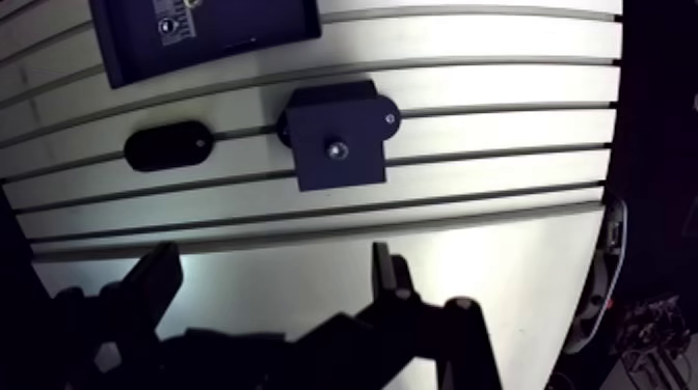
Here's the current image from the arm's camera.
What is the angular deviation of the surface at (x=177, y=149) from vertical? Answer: 72 deg
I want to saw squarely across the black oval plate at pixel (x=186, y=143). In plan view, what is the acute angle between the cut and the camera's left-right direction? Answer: 86 deg
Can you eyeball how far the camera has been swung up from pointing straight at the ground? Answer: 26 deg
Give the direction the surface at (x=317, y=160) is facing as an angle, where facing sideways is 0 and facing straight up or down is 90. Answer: 87 deg
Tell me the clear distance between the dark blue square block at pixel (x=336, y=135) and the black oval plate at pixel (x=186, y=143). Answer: 0.066 m
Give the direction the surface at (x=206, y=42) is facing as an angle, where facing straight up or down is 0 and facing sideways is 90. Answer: 1 deg
